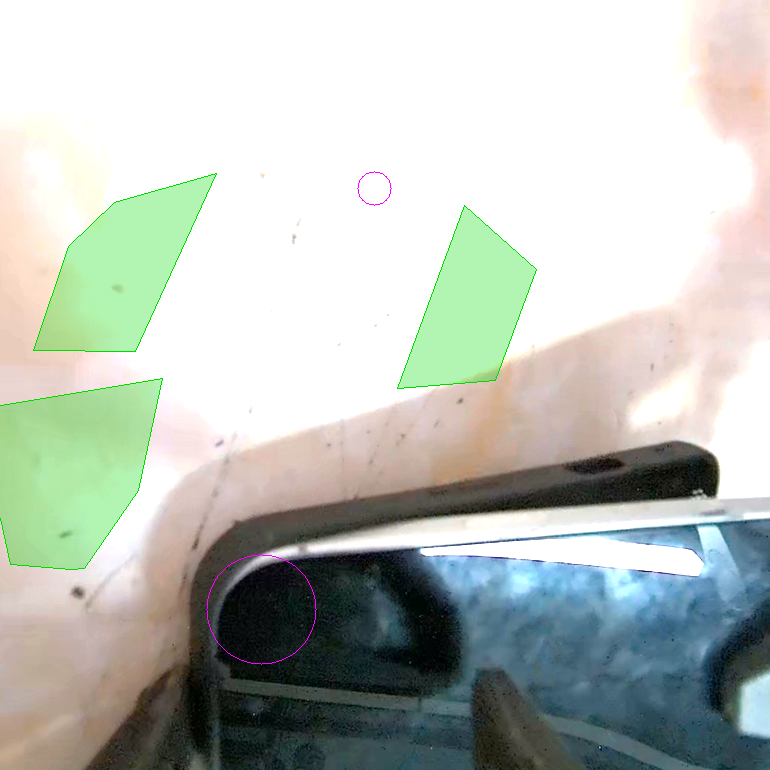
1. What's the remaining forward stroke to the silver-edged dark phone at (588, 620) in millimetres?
15 millimeters
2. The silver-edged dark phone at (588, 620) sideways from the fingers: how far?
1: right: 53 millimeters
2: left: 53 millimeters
1
